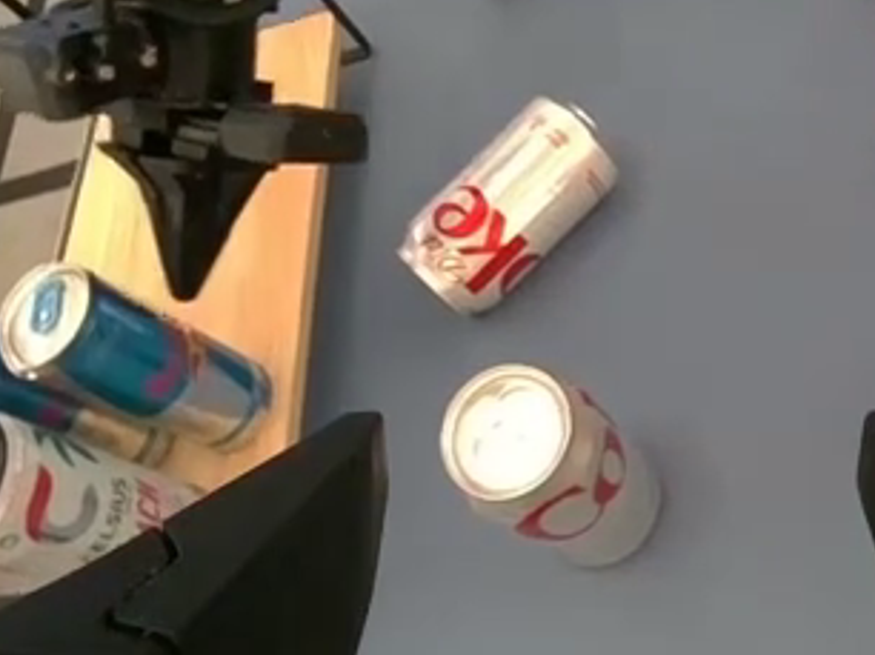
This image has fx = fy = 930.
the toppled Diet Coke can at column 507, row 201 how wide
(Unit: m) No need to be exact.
About 0.06 meters.
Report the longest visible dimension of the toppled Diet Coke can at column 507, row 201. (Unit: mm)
About 123 millimeters.
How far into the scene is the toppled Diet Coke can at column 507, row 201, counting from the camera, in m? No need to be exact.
About 0.48 meters.
